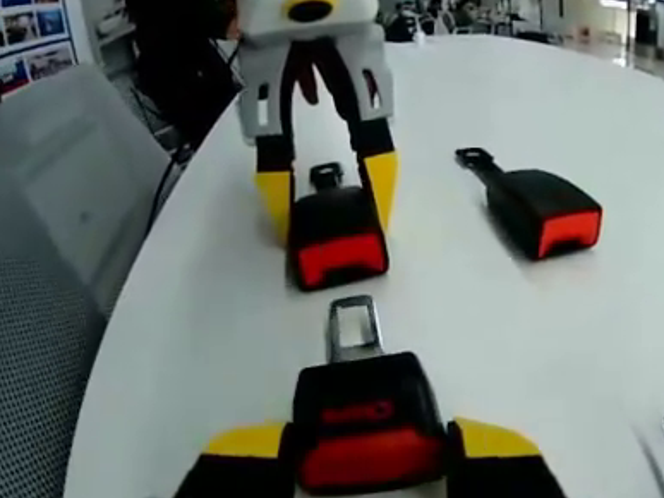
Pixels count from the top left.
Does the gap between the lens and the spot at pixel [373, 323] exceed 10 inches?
No

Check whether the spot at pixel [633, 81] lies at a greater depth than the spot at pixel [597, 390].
Yes

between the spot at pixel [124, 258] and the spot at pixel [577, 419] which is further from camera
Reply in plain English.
The spot at pixel [124, 258] is more distant.

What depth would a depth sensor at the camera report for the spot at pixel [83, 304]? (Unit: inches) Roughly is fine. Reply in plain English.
Estimated at 9 inches.

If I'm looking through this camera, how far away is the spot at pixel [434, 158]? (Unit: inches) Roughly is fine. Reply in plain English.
The spot at pixel [434, 158] sits about 12 inches away.

